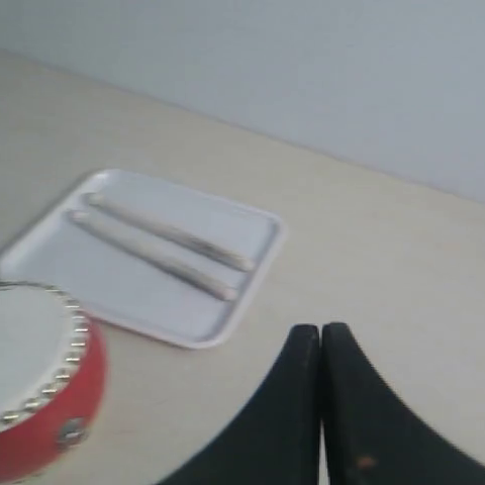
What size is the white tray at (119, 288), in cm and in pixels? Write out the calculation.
Real size ~ 26.0 cm
Edge pixels: (42, 218), (255, 289)
Size in the image = sqrt((255 - 42)**2 + (289 - 218)**2) = 225 px
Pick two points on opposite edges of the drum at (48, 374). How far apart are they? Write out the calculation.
Real size ~ 13.2 cm
Edge pixels: (48, 287), (48, 464)
Size in the image = 464 - 287 = 177 px
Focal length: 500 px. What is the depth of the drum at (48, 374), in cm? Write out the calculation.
Depth = focal length * real size / size in the image = 500 * 13.2 / 177 = 37.3 cm
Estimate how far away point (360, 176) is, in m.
0.693
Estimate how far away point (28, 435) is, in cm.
34.3
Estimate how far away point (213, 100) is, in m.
0.731
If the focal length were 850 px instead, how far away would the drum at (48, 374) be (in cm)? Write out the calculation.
Depth = focal length * real size / size in the image = 850 * 13.2 / 177 = 63.4 cm
